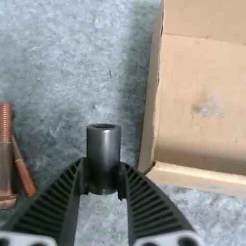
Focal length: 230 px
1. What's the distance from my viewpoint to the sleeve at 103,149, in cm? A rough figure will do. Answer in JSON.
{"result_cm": 12}
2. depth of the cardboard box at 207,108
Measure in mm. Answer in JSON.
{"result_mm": 201}
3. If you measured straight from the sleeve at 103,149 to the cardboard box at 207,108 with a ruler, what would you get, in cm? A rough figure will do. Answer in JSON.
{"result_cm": 12}
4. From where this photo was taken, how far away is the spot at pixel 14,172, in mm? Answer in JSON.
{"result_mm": 167}
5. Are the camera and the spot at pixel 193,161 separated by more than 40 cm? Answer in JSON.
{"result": false}
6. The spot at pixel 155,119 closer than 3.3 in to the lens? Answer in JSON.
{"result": false}
